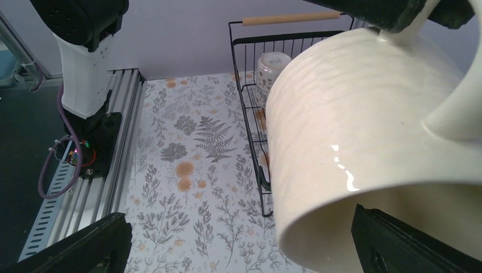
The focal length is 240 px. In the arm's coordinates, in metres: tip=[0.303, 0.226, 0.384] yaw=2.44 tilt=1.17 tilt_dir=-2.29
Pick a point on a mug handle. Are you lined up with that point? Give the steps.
Mug handle: pixel (452, 121)
Spot straight below the gripper: below the picture
Offset right in the picture ≈ 0.054 m
Offset up in the picture ≈ 0.009 m
Picture right, in the arm's axes = (cos(yaw), sin(yaw)) = (cos(2.44), sin(2.44)) = (-0.764, 0.645)
Picture up, in the arm's axes = (-sin(yaw), cos(yaw)) = (-0.645, -0.764)
Move = offset right × picture right + offset up × picture up = 0.054 × (-0.764, 0.645) + 0.009 × (-0.645, -0.764) = (-0.047, 0.028) m
New position = tip + move = (0.303, 0.226) + (-0.047, 0.028) = (0.256, 0.254) m
Length of the move = √((-0.047)² + 0.028²) = 0.055 m
Lined up (within 0.02 m)? 0.055 ≥ 0.02, so no
